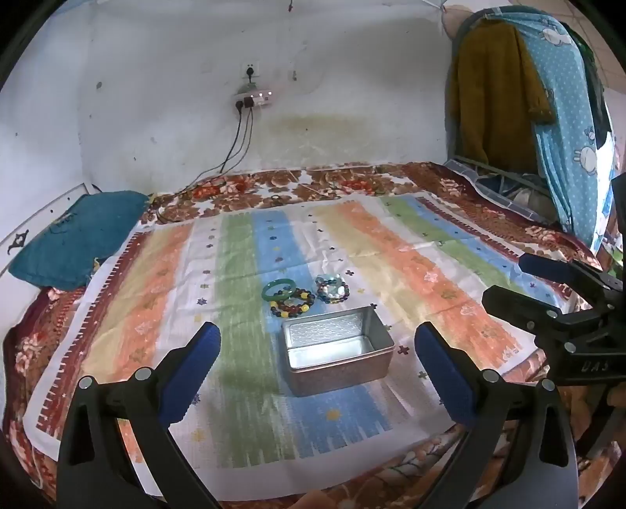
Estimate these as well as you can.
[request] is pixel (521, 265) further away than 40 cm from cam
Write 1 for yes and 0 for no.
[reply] 0
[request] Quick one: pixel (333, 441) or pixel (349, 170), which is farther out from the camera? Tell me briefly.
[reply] Pixel (349, 170) is the more distant one.
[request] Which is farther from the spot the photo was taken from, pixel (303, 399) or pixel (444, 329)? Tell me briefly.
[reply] I'd go with pixel (444, 329).
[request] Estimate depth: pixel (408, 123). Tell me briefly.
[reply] It's about 113.7 cm away.
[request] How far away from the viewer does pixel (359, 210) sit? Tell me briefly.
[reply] Maybe 87.1 cm.
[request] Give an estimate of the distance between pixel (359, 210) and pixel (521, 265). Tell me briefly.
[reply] Looks like 73.0 cm.
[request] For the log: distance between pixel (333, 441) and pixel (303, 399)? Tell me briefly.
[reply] roughly 7.7 cm
